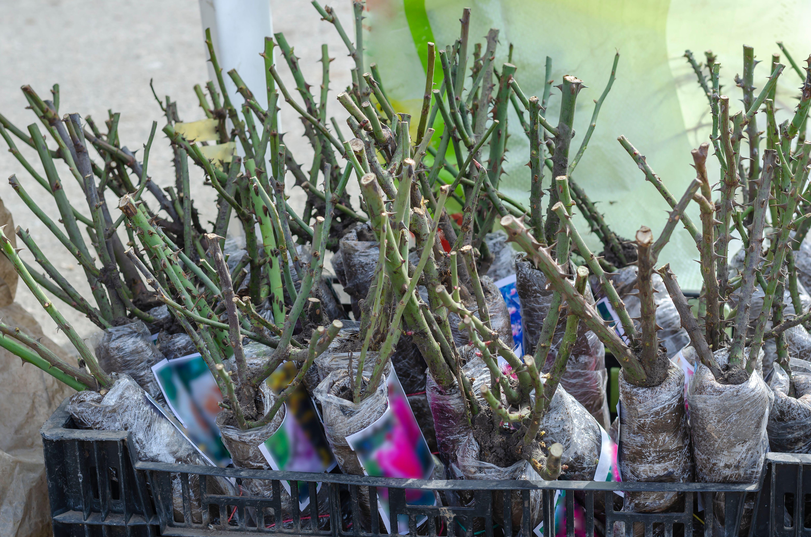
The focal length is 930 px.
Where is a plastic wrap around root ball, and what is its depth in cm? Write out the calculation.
Location: (583, 349)
Edge pixels: (515, 263), (609, 425)
Apparent span = √((609 - 515)² + (425 - 263)²) = 187 px
Real span ≈ 22.1 cm
Distance = focal length × real span / apparent span = 930 × 22.1 / 187 = 109.9 cm
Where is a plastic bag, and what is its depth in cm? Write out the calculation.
Location: (257, 437)
Edge pixels: (246, 345), (285, 528)
Apparent span = √((285 - 246)² + (528 - 345)²) = 187 px
Real span ≈ 19.0 cm
Distance = focal length × real span / apparent span = 930 × 19.0 / 187 = 94.5 cm
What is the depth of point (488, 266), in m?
1.238
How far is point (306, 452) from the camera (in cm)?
96.7
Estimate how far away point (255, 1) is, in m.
1.309
